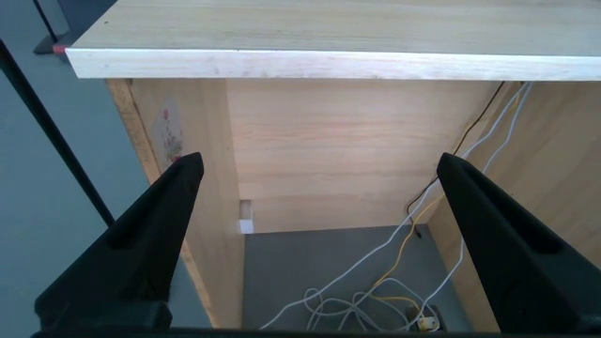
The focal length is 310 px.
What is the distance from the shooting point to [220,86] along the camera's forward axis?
619mm

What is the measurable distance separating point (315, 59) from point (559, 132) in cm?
72.3

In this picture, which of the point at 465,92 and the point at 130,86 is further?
the point at 465,92

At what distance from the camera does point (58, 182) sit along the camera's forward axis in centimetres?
126.0

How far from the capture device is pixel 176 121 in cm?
31.8

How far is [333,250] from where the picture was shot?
42.68 inches

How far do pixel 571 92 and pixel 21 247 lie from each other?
1709 mm

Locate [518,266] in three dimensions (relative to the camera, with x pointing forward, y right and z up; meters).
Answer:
(0.085, 0.061, -0.025)

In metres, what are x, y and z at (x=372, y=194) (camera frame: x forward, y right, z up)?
(1.030, 0.247, -0.063)

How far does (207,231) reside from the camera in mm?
453

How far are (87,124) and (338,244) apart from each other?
124.7 cm

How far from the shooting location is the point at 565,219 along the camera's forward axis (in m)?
0.668

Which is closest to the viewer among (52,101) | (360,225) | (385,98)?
(385,98)

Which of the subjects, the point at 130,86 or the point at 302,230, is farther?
the point at 302,230

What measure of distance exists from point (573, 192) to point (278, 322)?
816 millimetres

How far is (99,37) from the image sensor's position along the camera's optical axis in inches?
7.50

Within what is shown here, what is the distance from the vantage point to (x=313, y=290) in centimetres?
100.1

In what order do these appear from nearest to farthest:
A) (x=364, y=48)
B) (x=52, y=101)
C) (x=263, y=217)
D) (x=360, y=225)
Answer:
(x=364, y=48) < (x=263, y=217) < (x=360, y=225) < (x=52, y=101)

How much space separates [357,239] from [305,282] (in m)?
0.241

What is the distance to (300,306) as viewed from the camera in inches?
38.16

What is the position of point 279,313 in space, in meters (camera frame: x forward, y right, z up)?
(0.949, -0.056, -0.420)

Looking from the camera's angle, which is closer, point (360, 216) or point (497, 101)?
point (497, 101)

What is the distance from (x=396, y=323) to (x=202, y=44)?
39.98 inches
